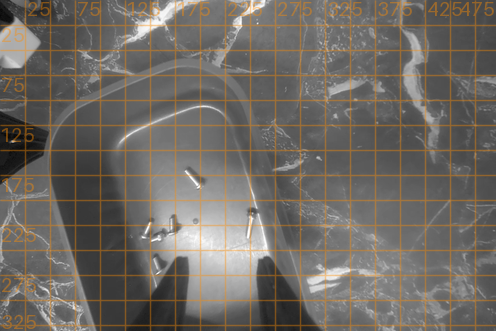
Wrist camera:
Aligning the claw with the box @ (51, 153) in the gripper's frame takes 13.3 centimeters left and 2.3 centimeters up.
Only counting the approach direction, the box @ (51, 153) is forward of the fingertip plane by 7.1 centimeters.
